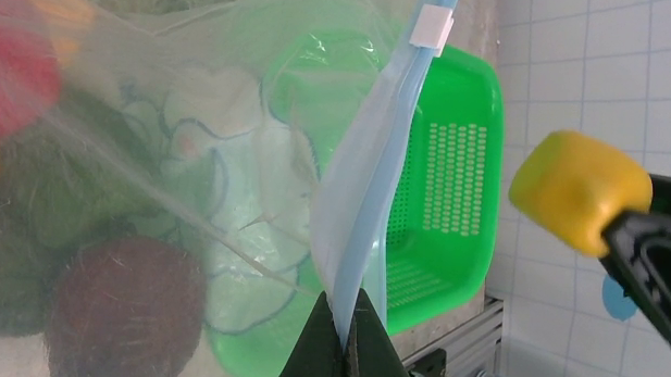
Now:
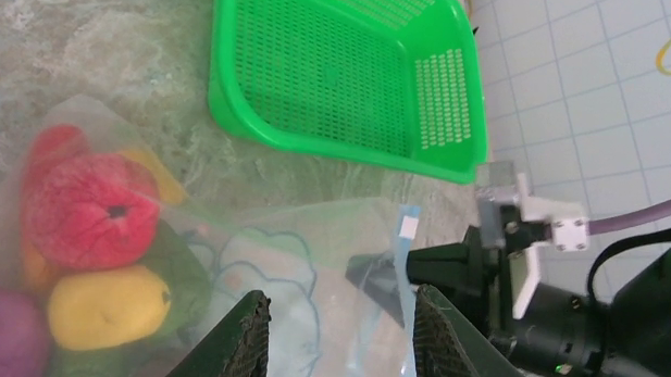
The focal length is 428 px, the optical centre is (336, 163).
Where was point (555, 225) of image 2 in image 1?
moved
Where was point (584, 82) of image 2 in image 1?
[611, 45]
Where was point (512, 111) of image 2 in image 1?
[524, 61]
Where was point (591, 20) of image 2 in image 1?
out of view
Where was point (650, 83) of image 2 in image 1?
out of view
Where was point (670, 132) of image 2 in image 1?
out of view
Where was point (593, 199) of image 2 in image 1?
hidden
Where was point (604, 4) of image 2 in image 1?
out of view
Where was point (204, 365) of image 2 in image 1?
on the gripper
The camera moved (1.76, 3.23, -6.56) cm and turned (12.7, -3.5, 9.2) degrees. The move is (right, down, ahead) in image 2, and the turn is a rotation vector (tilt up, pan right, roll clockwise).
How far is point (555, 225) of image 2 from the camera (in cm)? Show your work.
In image 1: it moved, so can't triangulate
Depth: about 21.4 cm
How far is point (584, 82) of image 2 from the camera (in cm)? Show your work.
In image 1: (611, 45)
Lens distortion: small
With the camera's turn undone = (611, 45) rotated by (-12.7, 3.5, -9.2) degrees = (620, 96)
Parallax in x = 620 - 584 = 36 px
Pixels from centre = 620 - 336 = 284 px
Depth = (focal length * move right - pixels from centre * move ahead) / parallax = (428 * 1.76 - 284 * (-6.56)) / 36 = (753.28 - (-1863.04)) / 36 = 2616.32 / 36 = 72.7 cm
